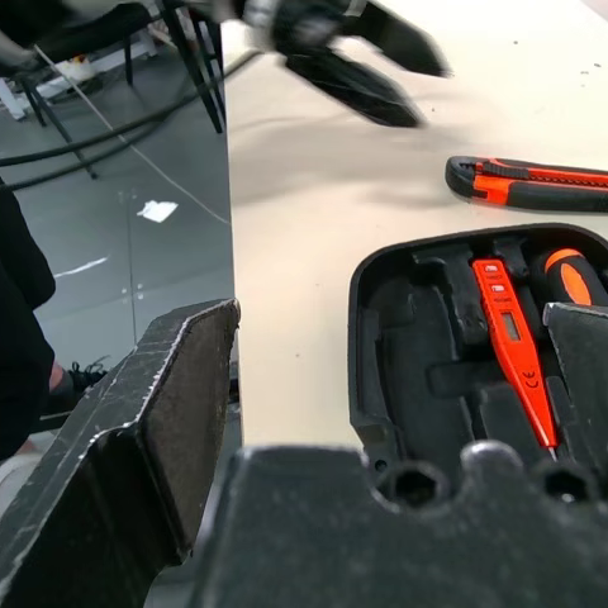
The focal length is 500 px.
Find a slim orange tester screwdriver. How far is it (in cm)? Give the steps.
Pixel: (513, 336)
Endpoints: (498, 359), (534, 345)
Apparent size = √((534 - 498)² + (359 - 345)²) = 39 px
Actual size ≈ 1.8 cm
Distance from the camera = focal length · actual size / apparent size = 500 · 1.8 / 39 = 23.1 cm
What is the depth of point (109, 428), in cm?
5.7
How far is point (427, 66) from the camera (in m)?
0.351
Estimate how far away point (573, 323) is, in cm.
9.2
